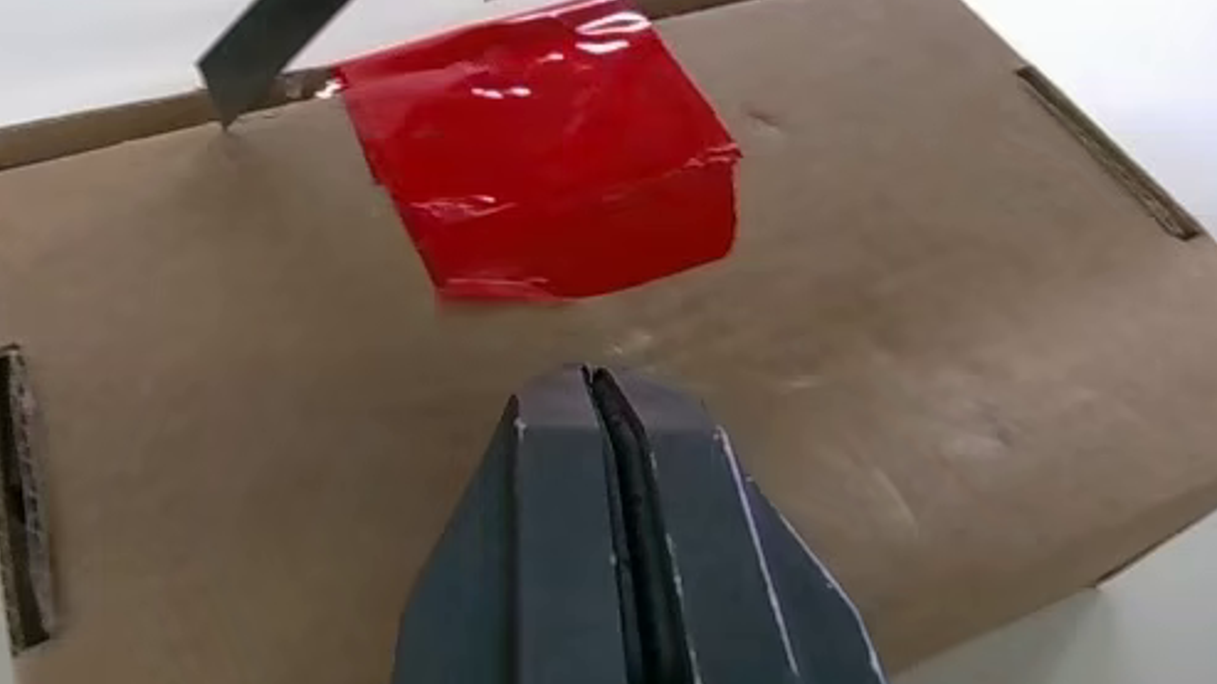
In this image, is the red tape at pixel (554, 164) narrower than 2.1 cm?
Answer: No
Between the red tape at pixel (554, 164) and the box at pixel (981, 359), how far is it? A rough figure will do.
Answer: 6 cm
